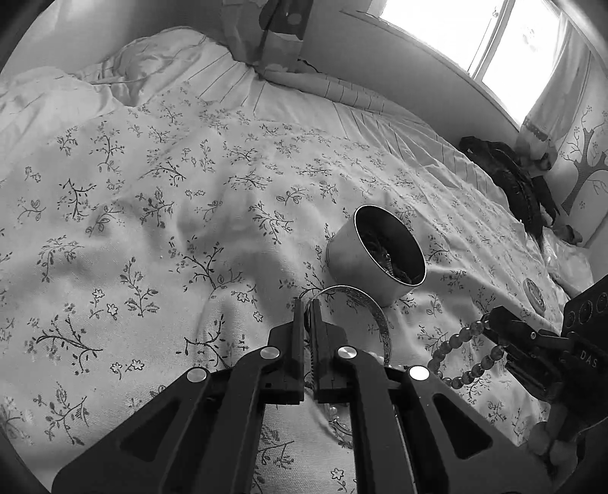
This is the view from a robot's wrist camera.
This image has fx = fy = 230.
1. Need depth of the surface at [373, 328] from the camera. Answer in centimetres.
The surface at [373, 328] sits 20.2 centimeters from the camera.
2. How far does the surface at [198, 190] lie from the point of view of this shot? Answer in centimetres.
In camera coordinates, the surface at [198, 190] has a depth of 25.1 centimeters.
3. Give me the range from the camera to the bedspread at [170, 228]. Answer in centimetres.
In camera coordinates, the bedspread at [170, 228] has a depth of 20.1 centimeters.
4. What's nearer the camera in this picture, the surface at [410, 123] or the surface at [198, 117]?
Between the surface at [198, 117] and the surface at [410, 123], the nearer to the camera turns out to be the surface at [198, 117].
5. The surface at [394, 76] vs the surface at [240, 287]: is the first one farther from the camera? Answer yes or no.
Yes.
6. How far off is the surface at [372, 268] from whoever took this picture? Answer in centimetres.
Relative to the camera, the surface at [372, 268] sits at a depth of 19.1 centimeters.
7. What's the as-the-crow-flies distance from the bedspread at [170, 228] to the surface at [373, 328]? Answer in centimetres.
The estimated distance from the surface at [373, 328] to the bedspread at [170, 228] is 21.5 centimeters.
